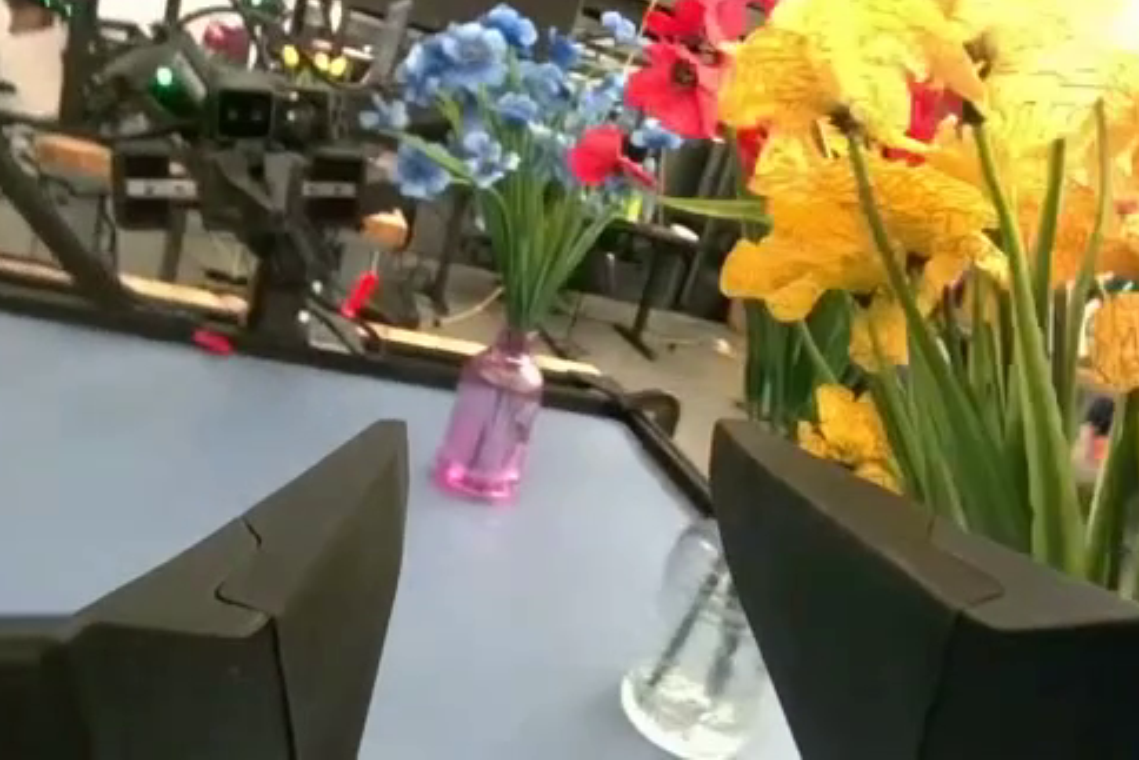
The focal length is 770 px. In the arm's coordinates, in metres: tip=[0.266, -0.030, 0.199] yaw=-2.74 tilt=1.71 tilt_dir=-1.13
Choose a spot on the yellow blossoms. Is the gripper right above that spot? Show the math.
Yellow blossoms: pixel (982, 125)
Where the gripper would land: below the picture
Gap right in the picture ≈ 0.054 m
Gap up in the picture ≈ 0.032 m
Picture right, in the arm's axes = (cos(yaw), sin(yaw)) = (cos(-2.74), sin(-2.74)) = (-0.920, -0.391)
Picture up, in the arm's axes = (-sin(yaw), cos(yaw)) = (0.391, -0.920)
Move = gap right × picture right + gap up × picture up = 0.054 × (-0.920, -0.391) + 0.032 × (0.391, -0.920) = (-0.037, -0.051) m
New position = tip + move = (0.266, -0.030) + (-0.037, -0.051) = (0.229, -0.081) m
Length of the move = √((-0.037)² + (-0.051)²) = 0.063 m
Lined up (within 0.02 m)? 0.063 ≥ 0.02, so no
